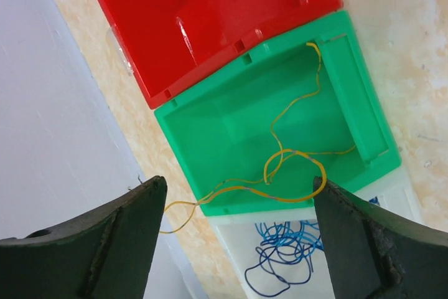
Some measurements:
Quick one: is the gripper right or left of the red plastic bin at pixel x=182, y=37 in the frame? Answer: right
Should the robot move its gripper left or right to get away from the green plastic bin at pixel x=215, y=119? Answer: right
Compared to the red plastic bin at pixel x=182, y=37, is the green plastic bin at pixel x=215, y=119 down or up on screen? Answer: down
